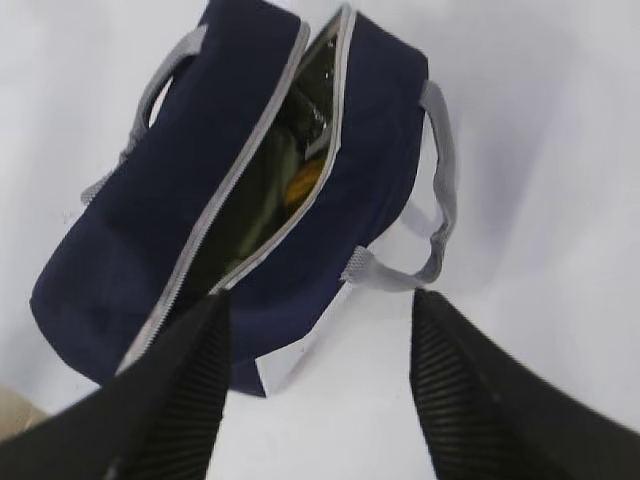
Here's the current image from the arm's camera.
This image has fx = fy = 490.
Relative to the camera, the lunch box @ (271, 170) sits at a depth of 39.4 cm.
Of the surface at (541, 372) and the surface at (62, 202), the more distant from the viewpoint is the surface at (62, 202).
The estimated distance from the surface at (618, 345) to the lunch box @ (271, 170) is 30.2 cm.
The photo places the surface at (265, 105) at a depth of 26.6 cm.
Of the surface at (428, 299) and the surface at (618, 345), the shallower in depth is the surface at (428, 299).
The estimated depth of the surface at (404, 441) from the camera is 38.0 cm.
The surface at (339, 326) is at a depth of 41.3 cm.
